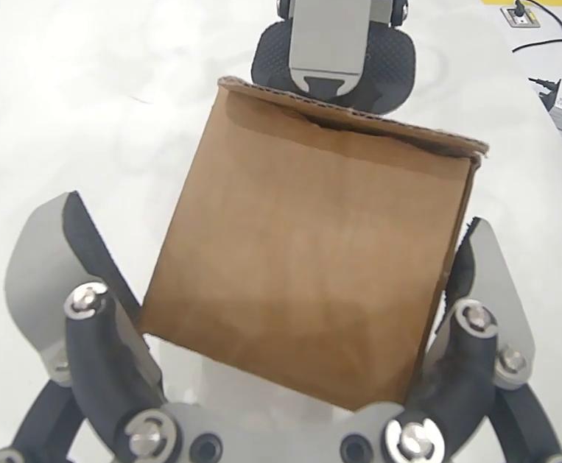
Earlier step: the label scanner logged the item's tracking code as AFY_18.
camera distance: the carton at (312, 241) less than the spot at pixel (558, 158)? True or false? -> true
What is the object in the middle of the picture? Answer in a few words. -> A brown cardboard box
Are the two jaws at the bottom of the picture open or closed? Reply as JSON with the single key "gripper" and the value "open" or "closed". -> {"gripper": "open"}
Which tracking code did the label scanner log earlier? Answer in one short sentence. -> The label scanner logged the code AFY_18.
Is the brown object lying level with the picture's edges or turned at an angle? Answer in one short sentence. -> It is turned at an angle.
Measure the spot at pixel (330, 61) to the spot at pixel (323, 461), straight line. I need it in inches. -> 3.5 in
